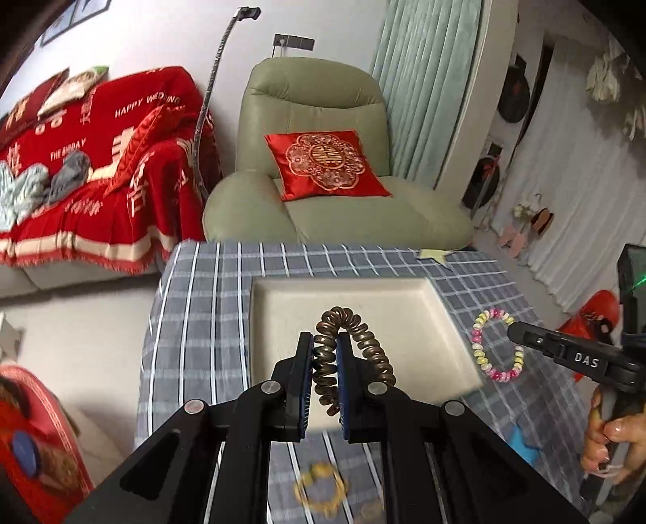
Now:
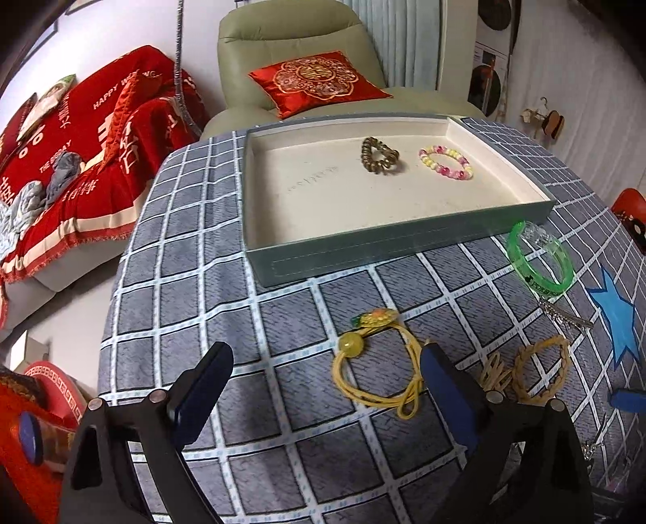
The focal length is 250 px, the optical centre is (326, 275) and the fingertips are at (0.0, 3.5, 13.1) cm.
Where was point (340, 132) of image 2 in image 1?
[331, 287]
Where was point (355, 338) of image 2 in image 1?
[308, 475]
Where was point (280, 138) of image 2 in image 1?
[279, 286]
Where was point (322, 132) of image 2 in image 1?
[315, 286]
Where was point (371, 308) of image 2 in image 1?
[320, 458]
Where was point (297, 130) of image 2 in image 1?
[295, 282]
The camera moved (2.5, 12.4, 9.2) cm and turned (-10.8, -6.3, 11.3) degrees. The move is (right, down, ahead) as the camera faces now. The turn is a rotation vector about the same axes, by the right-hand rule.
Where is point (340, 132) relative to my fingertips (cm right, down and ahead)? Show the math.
In image 1: (331, 287)
Lens distortion: too large to triangulate
Depth ≈ 27.9 cm
Right of the camera ≈ 1.8 cm
Down from the camera ≈ -18.3 cm
From the fingertips = (right, down, depth) - fingertips = (1.8, -18.3, 27.9) - (0.0, 3.5, 13.1) = (1.8, -21.8, 14.8) cm
Between the fingers? no
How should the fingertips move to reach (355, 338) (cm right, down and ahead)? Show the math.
In image 1: (308, 475)
Lens distortion: too large to triangulate
Depth ≈ 12.5 cm
Right of the camera = (x - centre x) × depth / focal length = (355 - 326) × 12.5 / 250 = 1.4 cm
Down from the camera = (y - centre y) × depth / focal length = (338 - 275) × 12.5 / 250 = 3.1 cm
From the fingertips = (right, down, depth) - fingertips = (1.4, 3.1, 12.5) - (0.0, 3.5, 13.1) = (1.4, -0.4, -0.6) cm
Between the fingers? yes
